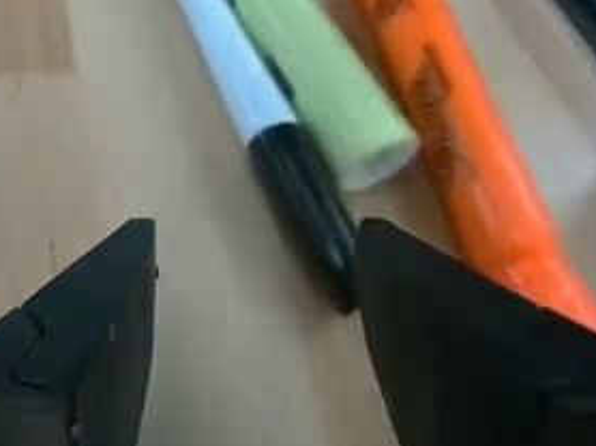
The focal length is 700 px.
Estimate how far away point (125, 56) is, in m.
0.16
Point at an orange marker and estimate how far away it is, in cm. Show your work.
Pixel: (500, 215)
Endpoints: (427, 164), (502, 126)
Size in the image = √((502 - 427)² + (164 - 126)²) = 84 px
True size ≈ 1.7 cm
Distance = focal length · true size / size in the image = 700 · 1.7 / 84 = 14.2 cm
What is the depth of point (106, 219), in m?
0.13
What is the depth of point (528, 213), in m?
0.13
